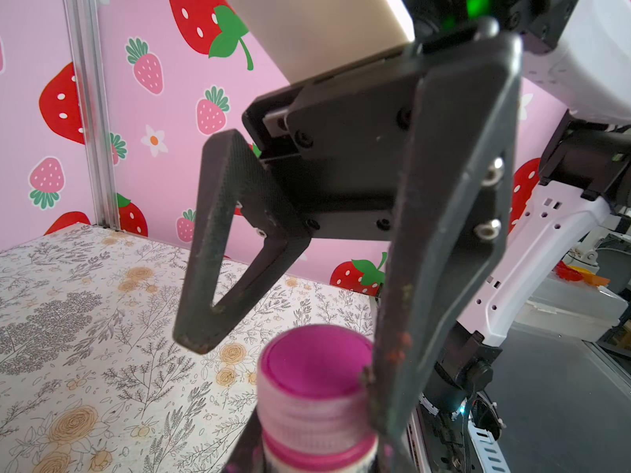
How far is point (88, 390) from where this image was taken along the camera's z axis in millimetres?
327

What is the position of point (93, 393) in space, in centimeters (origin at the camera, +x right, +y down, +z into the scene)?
(-26.2, 17.5, 32.4)

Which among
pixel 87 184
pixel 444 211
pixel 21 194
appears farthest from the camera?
pixel 87 184

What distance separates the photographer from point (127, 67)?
558 millimetres

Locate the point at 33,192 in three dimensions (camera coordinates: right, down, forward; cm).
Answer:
(-52.5, -7.6, 53.1)

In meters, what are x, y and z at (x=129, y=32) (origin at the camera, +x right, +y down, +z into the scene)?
(-0.349, -0.361, 0.534)

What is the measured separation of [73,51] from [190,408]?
63.8 cm

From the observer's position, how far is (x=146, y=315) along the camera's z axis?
44.1 cm

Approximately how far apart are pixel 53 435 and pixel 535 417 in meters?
0.647

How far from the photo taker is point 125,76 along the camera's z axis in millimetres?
565

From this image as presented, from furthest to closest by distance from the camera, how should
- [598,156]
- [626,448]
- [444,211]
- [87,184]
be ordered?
[87,184] → [626,448] → [598,156] → [444,211]

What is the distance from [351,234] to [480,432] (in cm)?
41.4

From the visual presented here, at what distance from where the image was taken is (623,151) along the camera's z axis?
25.5 cm

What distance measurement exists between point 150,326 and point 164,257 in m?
0.198

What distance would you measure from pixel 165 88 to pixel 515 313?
2.316ft

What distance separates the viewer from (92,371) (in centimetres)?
34.7

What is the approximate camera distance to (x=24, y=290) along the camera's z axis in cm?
44.1

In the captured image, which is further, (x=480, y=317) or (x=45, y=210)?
(x=45, y=210)

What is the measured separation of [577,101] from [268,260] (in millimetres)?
291

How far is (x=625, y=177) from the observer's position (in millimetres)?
252

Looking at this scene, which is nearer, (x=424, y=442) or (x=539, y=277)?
(x=539, y=277)

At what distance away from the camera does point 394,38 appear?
0.086m

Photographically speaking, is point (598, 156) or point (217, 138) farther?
point (598, 156)
